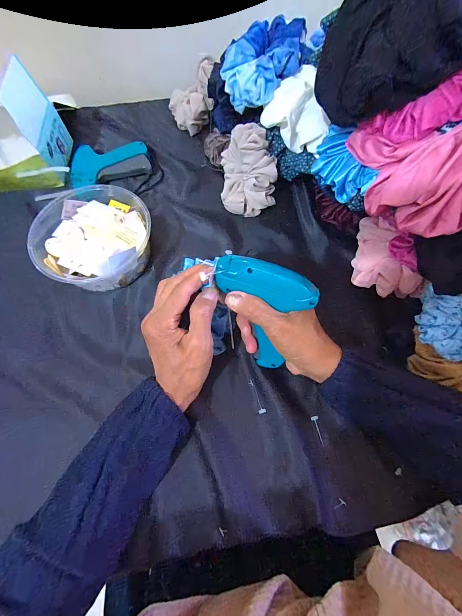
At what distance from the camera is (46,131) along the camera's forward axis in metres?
0.40

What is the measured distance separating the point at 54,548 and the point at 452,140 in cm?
43.9

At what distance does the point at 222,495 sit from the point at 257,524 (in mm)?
42

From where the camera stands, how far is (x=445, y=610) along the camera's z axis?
0.577 feet

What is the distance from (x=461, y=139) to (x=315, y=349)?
0.20 m

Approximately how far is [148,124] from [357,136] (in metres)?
0.39

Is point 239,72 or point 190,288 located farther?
point 239,72

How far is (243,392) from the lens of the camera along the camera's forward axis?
1.023 feet

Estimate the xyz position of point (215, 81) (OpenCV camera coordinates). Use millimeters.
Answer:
(-21, -319, 386)

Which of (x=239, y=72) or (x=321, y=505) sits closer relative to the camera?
(x=321, y=505)

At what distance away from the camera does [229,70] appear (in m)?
0.36

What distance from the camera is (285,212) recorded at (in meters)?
0.41

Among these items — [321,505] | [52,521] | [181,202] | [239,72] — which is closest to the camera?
[52,521]

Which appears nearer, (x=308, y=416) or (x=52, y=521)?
(x=52, y=521)

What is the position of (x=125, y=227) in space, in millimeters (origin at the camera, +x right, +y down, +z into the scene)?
(-135, -103, 352)

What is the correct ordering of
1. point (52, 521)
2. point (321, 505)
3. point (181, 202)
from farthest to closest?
point (181, 202) → point (321, 505) → point (52, 521)

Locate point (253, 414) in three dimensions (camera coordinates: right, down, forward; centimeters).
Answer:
(2.4, 11.7, 30.3)

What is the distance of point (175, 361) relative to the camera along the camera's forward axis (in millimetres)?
248

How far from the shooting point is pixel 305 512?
10.57 inches

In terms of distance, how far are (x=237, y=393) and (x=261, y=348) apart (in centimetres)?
5.8

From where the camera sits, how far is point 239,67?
13.79 inches

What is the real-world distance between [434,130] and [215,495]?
39.1 centimetres

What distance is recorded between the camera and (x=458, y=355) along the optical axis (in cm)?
26.0
